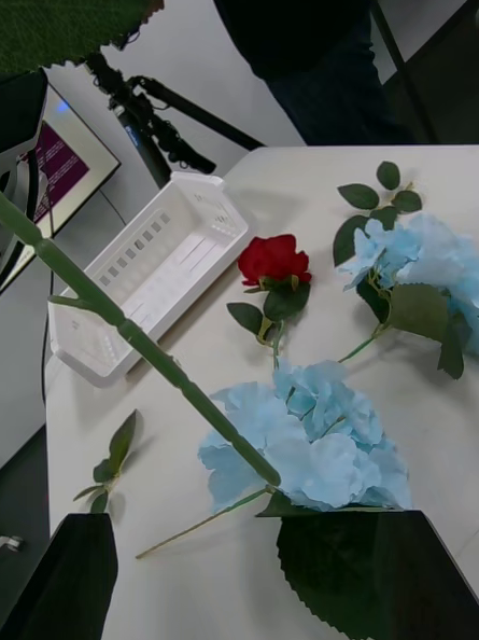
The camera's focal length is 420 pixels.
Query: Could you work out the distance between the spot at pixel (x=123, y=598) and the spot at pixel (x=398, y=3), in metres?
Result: About 2.916 m.
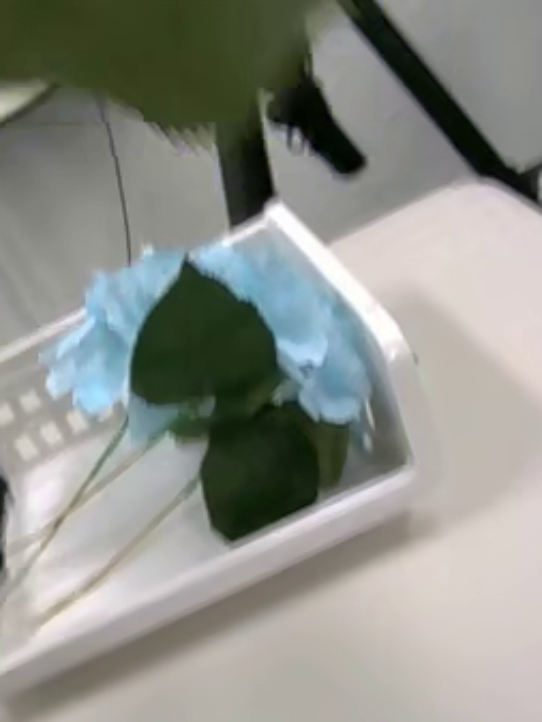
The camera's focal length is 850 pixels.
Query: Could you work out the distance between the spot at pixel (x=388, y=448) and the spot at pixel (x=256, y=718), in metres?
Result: About 0.192 m.
